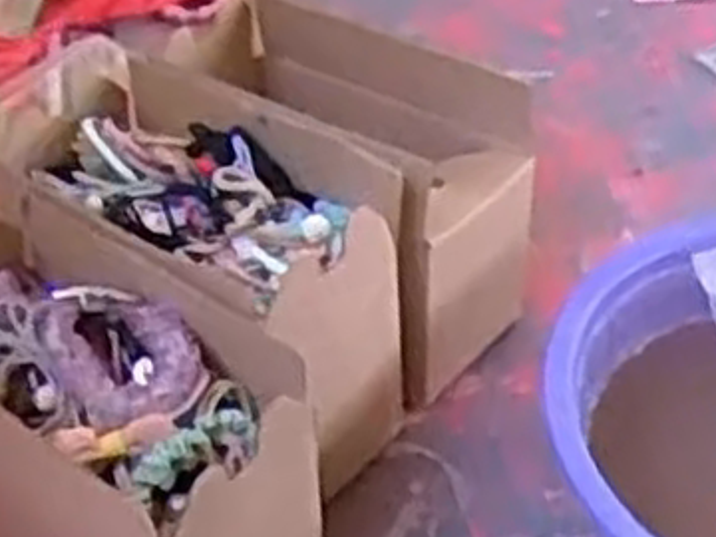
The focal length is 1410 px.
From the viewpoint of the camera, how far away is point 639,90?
1104mm

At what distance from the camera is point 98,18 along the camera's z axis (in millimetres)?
1173

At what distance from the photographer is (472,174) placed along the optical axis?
82.4 cm

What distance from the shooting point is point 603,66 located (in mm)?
1133

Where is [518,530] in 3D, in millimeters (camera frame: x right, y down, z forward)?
(92, 148, 802)

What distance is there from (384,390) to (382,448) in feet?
0.151

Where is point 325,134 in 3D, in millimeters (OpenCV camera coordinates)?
(-16, -71, 742)

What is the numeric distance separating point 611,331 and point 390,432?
14.5 cm

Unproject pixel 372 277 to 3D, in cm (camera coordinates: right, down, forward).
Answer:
(0.8, 0.4, 73.2)

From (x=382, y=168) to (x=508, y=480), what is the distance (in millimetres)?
215

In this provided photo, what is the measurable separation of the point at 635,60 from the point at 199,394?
2.028 feet

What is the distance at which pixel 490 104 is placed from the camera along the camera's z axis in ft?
2.745

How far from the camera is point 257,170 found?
2.492 feet

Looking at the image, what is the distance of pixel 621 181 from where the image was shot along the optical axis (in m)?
1.013

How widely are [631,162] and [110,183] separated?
424 mm

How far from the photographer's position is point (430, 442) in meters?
0.839

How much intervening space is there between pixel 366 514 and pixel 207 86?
0.257 meters

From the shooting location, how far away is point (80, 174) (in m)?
0.780
